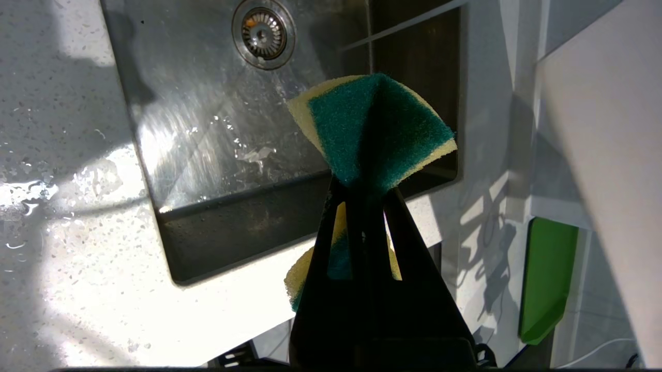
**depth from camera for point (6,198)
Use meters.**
Around 0.252 meters.

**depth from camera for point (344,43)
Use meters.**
Around 0.684 meters.

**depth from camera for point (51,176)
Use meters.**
Around 0.263 meters.

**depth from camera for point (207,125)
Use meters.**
Around 0.542 meters.

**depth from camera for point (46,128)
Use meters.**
Around 0.257 meters.

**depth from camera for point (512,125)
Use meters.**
Around 0.654 meters.

